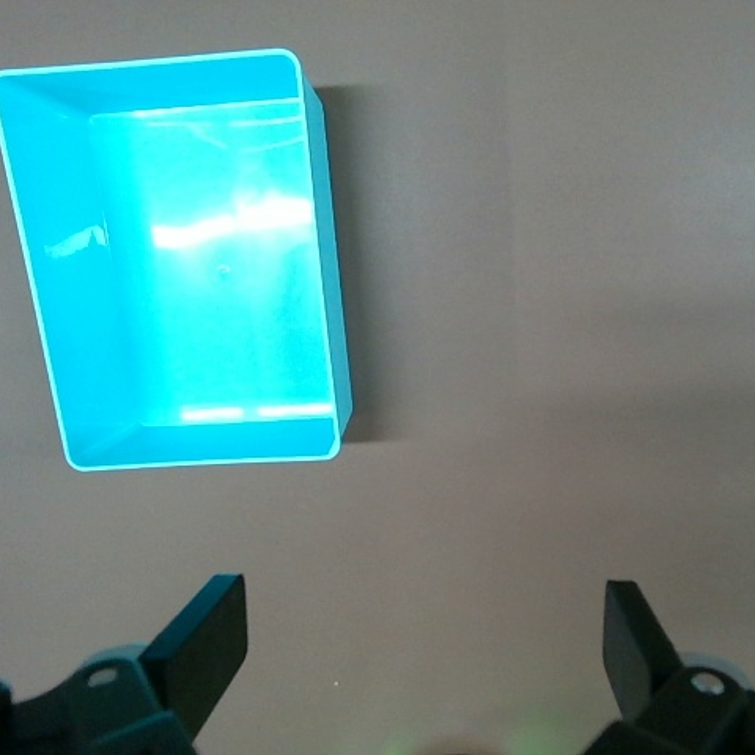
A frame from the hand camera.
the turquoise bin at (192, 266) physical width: 248 millimeters
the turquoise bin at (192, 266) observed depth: 583 millimeters
